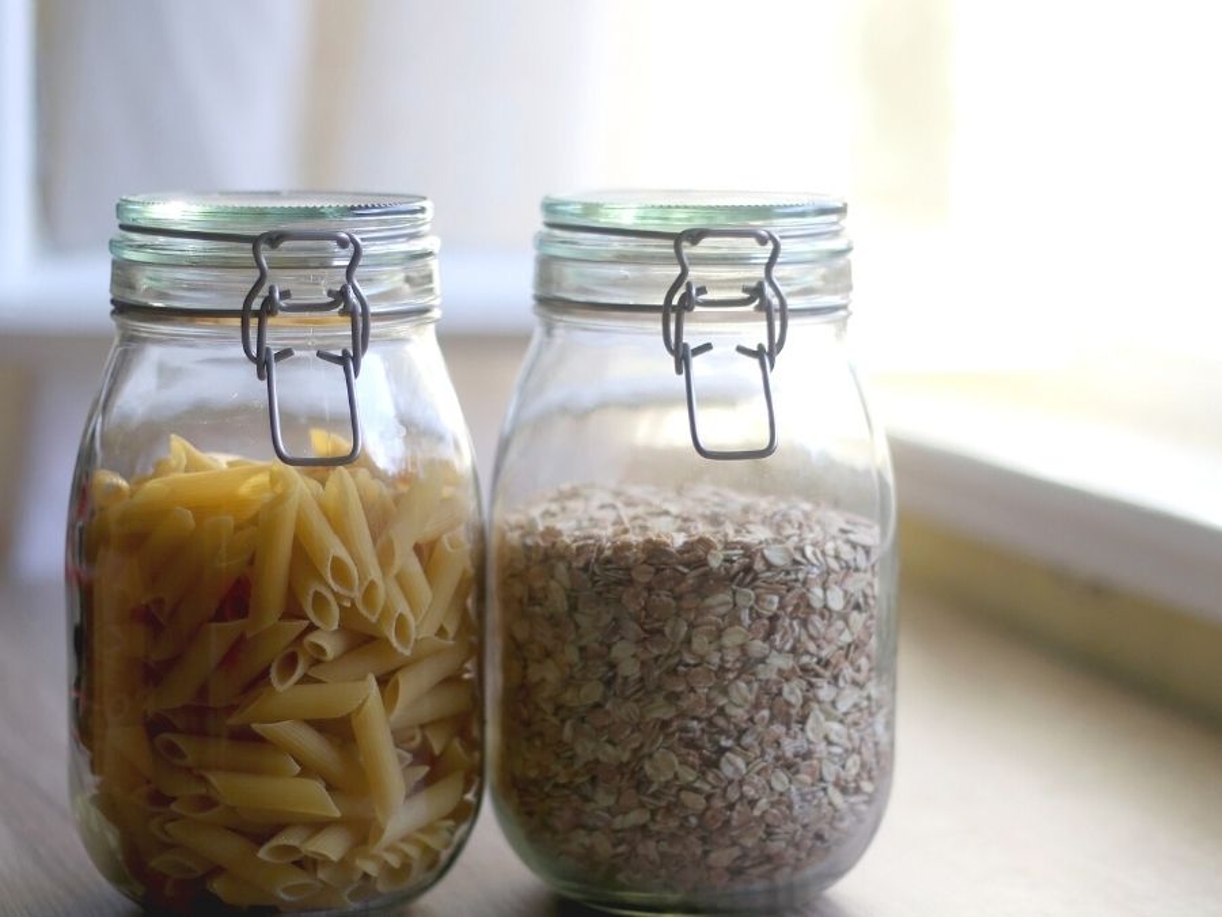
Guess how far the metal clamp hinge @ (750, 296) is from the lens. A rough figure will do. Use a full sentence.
The metal clamp hinge @ (750, 296) is at a depth of 76 centimeters.
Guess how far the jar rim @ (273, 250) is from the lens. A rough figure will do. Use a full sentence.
The jar rim @ (273, 250) is at a depth of 73 centimeters.
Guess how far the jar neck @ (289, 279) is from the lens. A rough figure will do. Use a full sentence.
The jar neck @ (289, 279) is at a depth of 74 centimeters.
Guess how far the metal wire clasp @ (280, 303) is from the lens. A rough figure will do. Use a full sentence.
The metal wire clasp @ (280, 303) is at a depth of 73 centimeters.
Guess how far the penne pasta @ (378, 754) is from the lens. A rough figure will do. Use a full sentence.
The penne pasta @ (378, 754) is at a depth of 74 centimeters.
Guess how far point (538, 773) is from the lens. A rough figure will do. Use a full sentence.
Point (538, 773) is at a depth of 77 centimeters.
